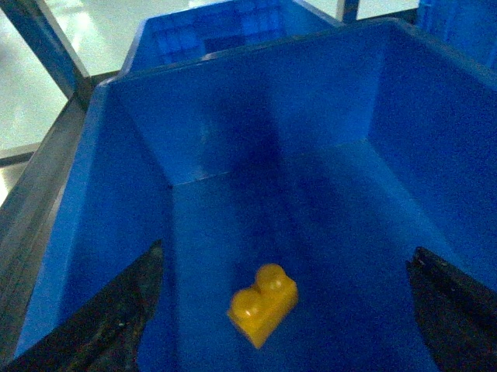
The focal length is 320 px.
Looking down the gripper's axis, the fingertips are behind the yellow block at column 262, row 304 by 11.2 centimeters.
The gripper, to aim squarely at the yellow block at column 262, row 304, must move in the image down.
